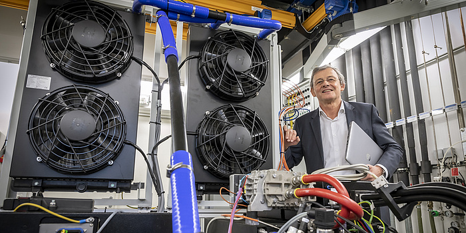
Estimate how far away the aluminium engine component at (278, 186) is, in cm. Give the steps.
Edges: (244, 192), (312, 184)
Real span ≈ 19.5 cm
Span in the image = √((312 - 244)² + (192 - 184)²) = 68 px
Focal length ≈ 300 px
Distance = focal length × real span / span in the image = 300 × 19.5 / 68 = 86.0 cm
